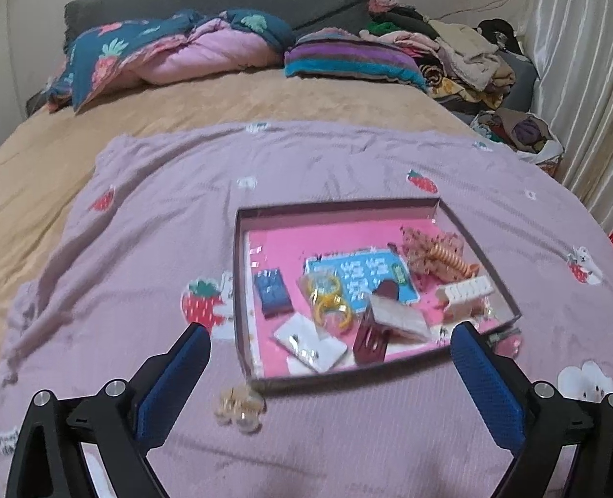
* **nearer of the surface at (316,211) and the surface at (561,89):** the surface at (316,211)
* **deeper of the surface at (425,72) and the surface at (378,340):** the surface at (425,72)
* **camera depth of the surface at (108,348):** 25.8 cm
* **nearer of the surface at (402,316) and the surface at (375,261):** the surface at (402,316)
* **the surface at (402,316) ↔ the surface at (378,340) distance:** 3.5 cm
